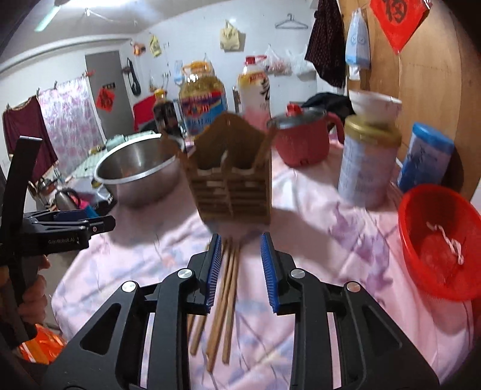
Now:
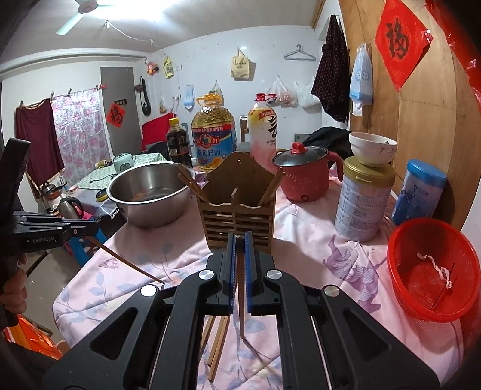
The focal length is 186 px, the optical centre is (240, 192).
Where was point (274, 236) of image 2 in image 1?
[273, 204]
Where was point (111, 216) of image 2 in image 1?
[108, 201]
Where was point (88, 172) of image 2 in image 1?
[82, 161]
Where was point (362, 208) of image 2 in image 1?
[368, 171]
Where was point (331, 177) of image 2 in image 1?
[330, 141]
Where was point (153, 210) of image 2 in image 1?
[143, 186]
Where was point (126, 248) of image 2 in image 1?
[117, 230]
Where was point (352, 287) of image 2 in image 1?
[362, 260]
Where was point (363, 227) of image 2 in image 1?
[369, 191]
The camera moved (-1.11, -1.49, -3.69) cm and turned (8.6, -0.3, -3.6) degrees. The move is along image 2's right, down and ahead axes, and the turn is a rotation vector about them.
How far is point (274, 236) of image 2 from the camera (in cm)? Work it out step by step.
Same point in image 1: (273, 204)
Lens distortion: small
With the camera's turn undone = (273, 204) rotated by (-8.6, 0.3, 3.6) degrees = (273, 235)
Parallax in x = 273 - 274 = -1 px, too small to triangulate
Estimated depth ≈ 42.0 cm
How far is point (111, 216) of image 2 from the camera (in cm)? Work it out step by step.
Same point in image 1: (108, 201)
Lens distortion: too large to triangulate
Estimated depth ≈ 126.1 cm
